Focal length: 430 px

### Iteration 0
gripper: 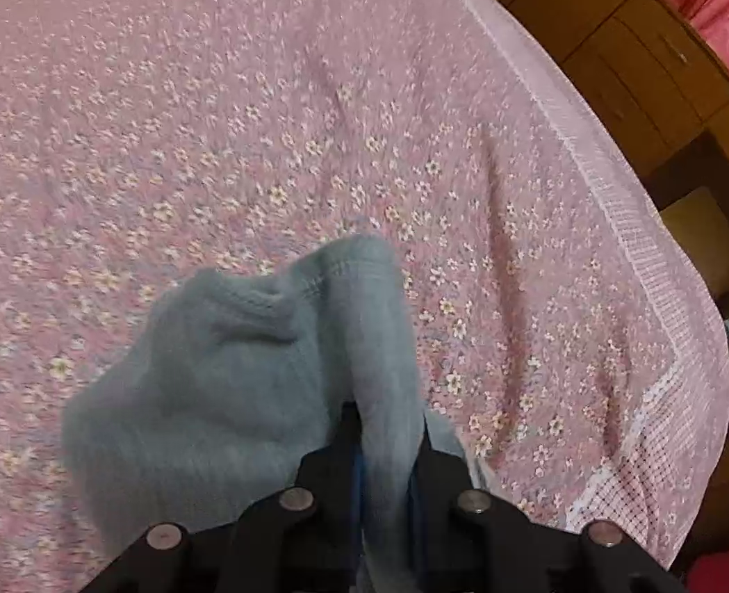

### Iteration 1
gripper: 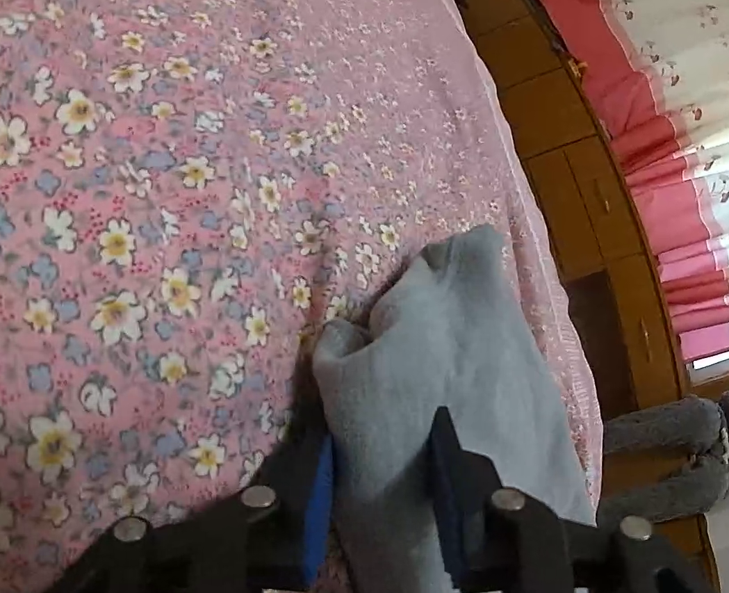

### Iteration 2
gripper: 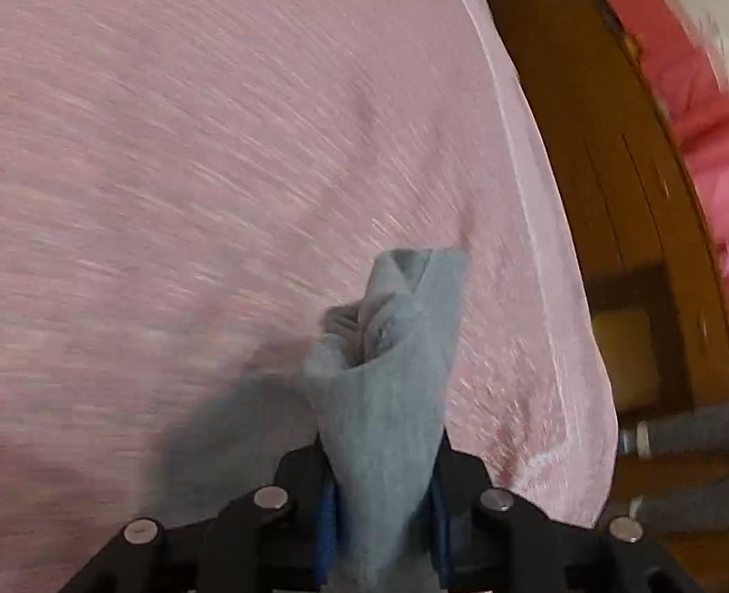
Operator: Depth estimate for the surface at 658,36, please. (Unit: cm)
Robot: 134.0 cm
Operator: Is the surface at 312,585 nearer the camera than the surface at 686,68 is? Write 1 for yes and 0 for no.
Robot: 1
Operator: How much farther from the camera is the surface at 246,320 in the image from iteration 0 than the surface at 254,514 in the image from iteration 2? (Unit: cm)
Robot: 4.9 cm
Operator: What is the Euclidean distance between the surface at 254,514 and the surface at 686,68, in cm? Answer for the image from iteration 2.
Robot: 217.6 cm
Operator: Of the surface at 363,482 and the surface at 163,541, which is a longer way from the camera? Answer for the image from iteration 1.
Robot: The surface at 363,482
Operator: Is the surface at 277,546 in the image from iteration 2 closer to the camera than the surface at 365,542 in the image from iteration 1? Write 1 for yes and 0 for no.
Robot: 1
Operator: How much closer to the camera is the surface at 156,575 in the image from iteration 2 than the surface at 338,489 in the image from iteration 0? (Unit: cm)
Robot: 2.3 cm
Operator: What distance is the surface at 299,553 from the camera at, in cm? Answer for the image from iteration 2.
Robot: 7.0 cm
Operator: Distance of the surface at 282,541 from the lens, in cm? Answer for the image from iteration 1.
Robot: 7.0 cm
